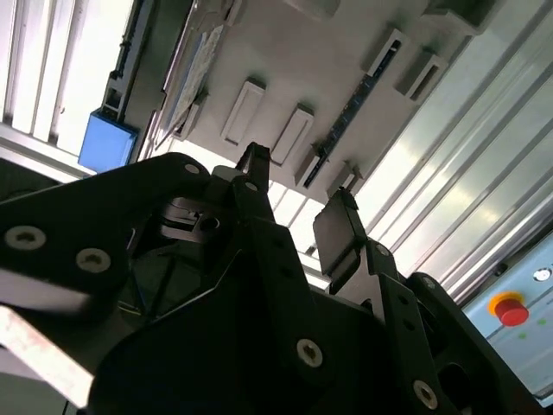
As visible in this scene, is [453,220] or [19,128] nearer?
[19,128]

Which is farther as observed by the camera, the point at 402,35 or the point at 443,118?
the point at 443,118

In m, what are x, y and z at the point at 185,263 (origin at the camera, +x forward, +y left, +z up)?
(1.346, 0.351, -0.225)

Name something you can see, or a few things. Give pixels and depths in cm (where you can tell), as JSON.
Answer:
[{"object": "red button", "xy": [510, 309], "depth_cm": 35.8}, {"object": "disk", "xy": [192, 74]}]

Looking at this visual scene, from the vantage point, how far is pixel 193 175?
0.343ft

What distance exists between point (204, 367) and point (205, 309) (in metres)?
0.013

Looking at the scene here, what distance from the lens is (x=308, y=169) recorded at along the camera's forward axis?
0.978 ft

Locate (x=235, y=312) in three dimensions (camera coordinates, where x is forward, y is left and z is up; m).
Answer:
(0.074, 0.009, -0.023)

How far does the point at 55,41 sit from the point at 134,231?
0.275 meters

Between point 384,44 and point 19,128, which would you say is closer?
point 384,44

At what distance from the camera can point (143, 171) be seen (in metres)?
0.094

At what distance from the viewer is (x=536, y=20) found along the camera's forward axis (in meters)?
0.267

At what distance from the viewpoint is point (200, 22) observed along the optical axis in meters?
0.147

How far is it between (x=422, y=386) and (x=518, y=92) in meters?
0.321

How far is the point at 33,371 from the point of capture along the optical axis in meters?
0.062

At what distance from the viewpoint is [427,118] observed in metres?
0.306

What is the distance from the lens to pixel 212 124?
301 millimetres

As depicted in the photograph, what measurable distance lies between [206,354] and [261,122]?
0.255 meters
